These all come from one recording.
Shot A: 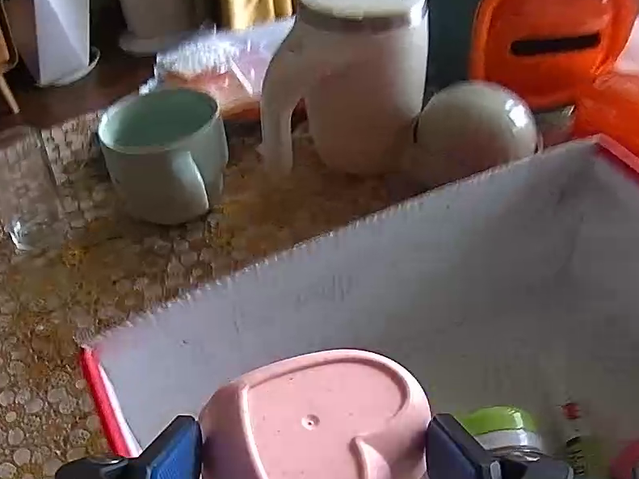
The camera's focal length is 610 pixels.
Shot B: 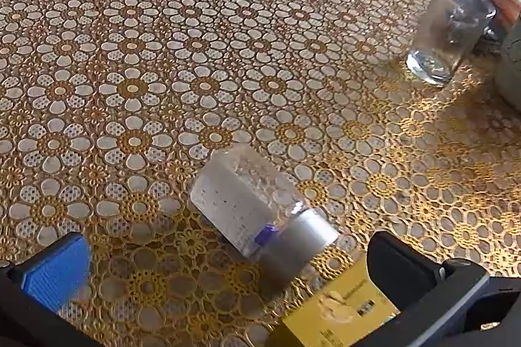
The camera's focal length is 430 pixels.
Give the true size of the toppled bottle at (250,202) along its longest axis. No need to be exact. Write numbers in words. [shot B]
three inches

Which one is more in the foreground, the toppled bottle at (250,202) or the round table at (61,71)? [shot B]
the toppled bottle

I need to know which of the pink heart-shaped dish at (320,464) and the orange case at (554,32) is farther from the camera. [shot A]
the orange case

